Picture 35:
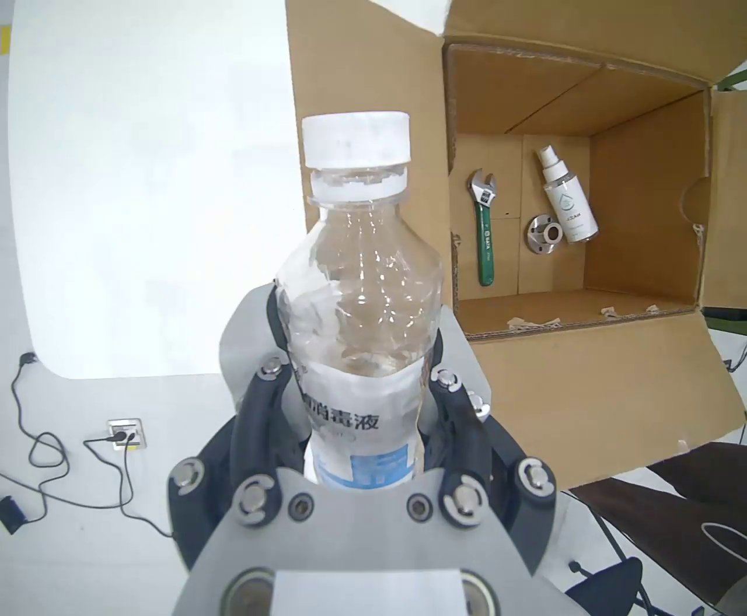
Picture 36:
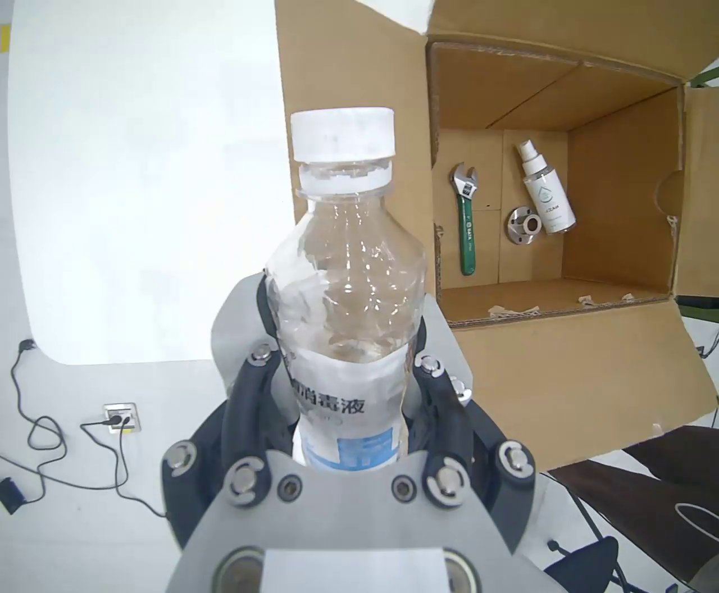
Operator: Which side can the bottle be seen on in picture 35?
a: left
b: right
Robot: b
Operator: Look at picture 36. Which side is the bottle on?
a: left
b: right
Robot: b
